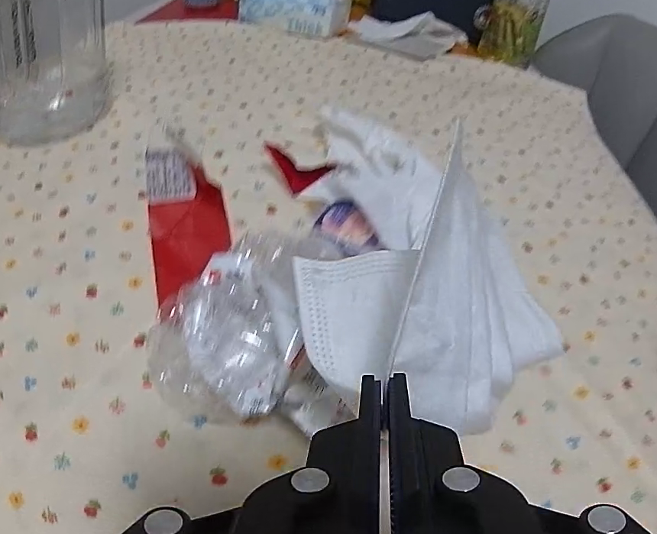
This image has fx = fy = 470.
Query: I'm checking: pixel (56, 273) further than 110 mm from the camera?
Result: yes
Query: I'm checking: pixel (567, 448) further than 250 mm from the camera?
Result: no
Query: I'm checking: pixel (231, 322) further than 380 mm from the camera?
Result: no
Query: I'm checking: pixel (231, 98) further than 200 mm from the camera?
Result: yes
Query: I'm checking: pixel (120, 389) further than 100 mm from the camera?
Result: yes
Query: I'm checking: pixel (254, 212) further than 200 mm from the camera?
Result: yes
